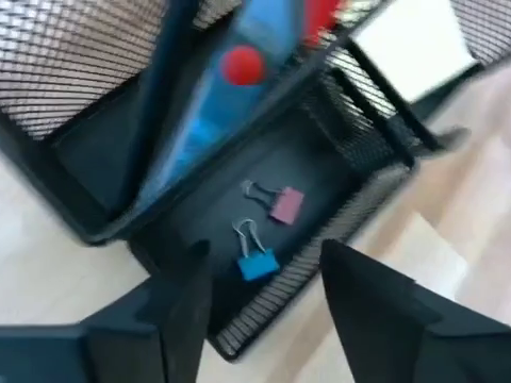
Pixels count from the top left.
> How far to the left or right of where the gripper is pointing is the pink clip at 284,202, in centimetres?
right 1.2 centimetres
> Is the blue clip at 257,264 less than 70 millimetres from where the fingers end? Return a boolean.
true
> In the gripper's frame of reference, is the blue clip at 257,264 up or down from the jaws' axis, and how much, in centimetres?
down 2.5 centimetres
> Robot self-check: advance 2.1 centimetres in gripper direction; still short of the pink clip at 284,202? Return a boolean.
true
